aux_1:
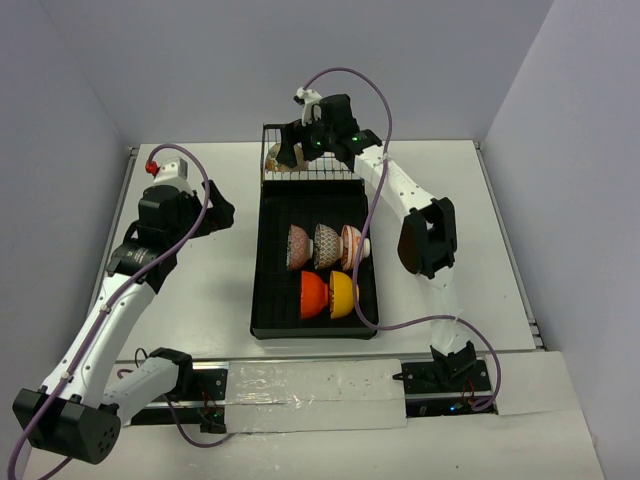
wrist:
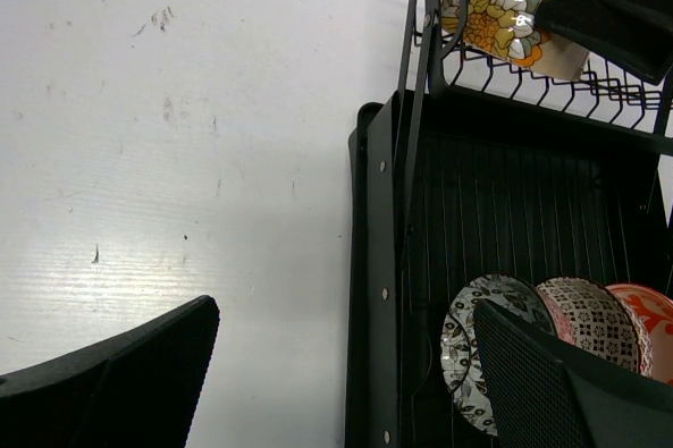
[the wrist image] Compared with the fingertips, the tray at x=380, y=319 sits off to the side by 18 millimeters right.
